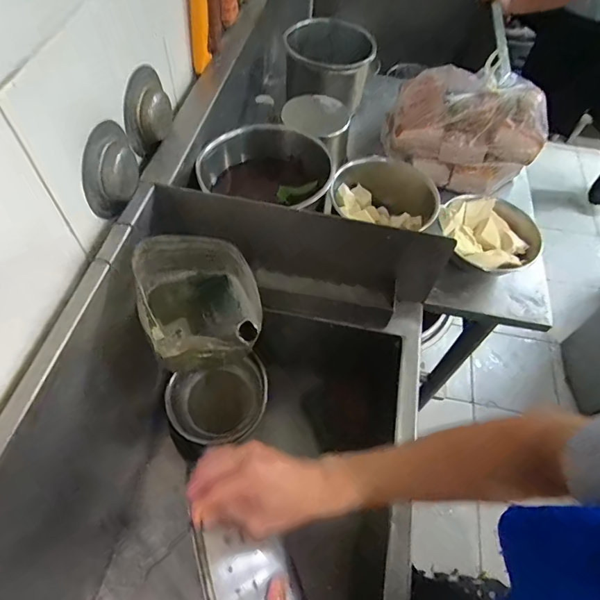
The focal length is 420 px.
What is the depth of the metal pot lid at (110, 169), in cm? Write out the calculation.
Endpoints: (109, 120), (109, 219)
Actual size ≈ 11.6 cm
Size in pixels = 219 - 120 = 99 px
Distance = focal length × actual size / size in pixels = 420 × 11.6 / 99 = 49.2 cm
